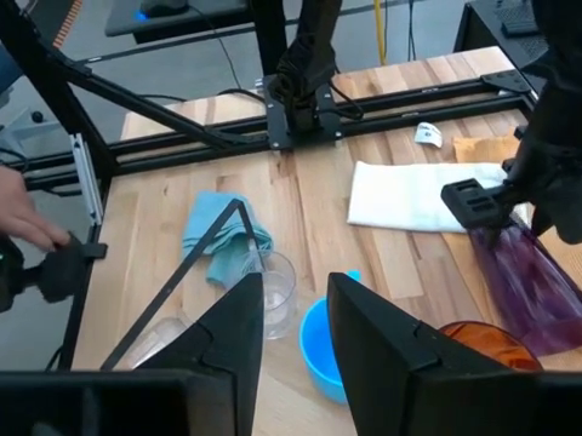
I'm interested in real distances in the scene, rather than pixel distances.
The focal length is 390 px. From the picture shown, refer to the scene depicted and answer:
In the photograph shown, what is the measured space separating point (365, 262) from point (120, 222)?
1.305 ft

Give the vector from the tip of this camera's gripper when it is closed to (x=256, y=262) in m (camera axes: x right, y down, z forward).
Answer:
(-0.047, 0.035, 0.376)

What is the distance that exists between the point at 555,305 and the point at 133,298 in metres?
0.512

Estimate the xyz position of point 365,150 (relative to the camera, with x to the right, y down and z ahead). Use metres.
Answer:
(0.123, -0.112, 0.670)

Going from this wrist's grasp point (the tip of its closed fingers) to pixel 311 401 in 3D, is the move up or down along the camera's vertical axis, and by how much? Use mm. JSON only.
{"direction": "down", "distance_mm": 171}

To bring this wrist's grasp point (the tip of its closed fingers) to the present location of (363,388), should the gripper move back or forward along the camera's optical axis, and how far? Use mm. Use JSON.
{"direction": "back", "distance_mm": 26}

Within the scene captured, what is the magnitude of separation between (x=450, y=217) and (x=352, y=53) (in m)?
1.975

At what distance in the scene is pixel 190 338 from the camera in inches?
2.63

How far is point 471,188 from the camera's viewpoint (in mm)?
430

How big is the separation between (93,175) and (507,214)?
1.973 ft

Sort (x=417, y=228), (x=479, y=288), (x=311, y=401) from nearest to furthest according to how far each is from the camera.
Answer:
(x=311, y=401) → (x=479, y=288) → (x=417, y=228)

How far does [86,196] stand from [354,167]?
44.6 cm

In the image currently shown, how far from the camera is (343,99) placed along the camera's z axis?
0.750 metres

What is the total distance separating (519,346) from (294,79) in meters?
0.432

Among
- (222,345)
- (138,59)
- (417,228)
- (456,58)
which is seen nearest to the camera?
(222,345)

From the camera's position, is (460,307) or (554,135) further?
(460,307)

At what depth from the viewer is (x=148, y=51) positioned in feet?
8.527

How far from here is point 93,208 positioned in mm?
638

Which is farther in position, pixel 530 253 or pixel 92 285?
pixel 92 285

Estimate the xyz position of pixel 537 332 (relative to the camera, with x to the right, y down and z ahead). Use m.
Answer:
(0.260, 0.121, 0.432)

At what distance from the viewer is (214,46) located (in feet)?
8.306

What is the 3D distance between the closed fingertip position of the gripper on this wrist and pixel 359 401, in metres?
0.033

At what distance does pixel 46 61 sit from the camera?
1.657 feet

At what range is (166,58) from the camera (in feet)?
8.259

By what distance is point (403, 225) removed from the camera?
567 mm

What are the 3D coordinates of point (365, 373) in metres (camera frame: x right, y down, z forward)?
(0.015, 0.032, 0.082)

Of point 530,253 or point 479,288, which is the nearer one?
point 530,253
